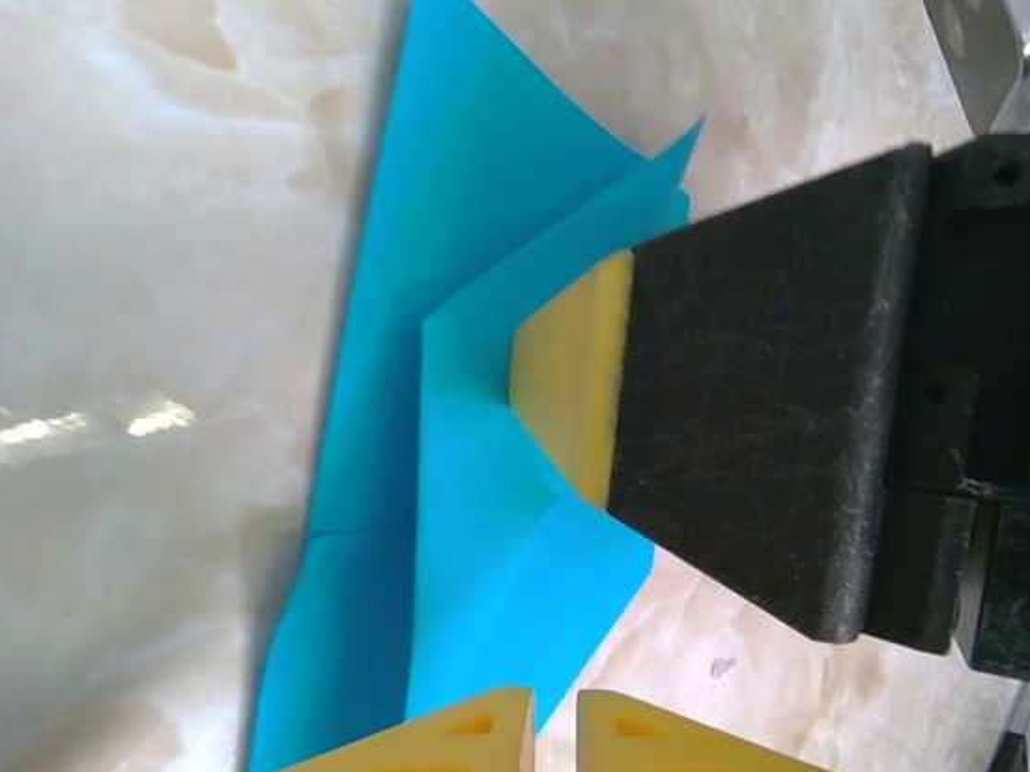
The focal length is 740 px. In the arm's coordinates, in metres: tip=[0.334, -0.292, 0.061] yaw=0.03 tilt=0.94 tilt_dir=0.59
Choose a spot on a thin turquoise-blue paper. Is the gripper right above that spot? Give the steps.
Thin turquoise-blue paper: pixel (458, 574)
Going straight down, the gripper lands at: (357, 656)
Error right in the image: about 0.022 m
Error up in the image: about 0.011 m
Image right, in the arm's axes = (cos(yaw), sin(yaw)) = (cos(0.03), sin(0.03)) = (1.000, 0.030)
Image up, in the arm's axes = (-sin(yaw), cos(yaw)) = (-0.030, 1.000)
Move = error right * image right + error up * image up = 0.022 * (1.000, 0.030) + 0.011 * (-0.030, 1.000) = (0.022, 0.012) m
Target = tip + move = (0.334, -0.292) + (0.022, 0.012) = (0.356, -0.280) m
Distance to move = sqrt(0.022^2 + 0.012^2) = 0.025 m
Lined up (within 0.02 m)? 0.025 >= 0.02, so no
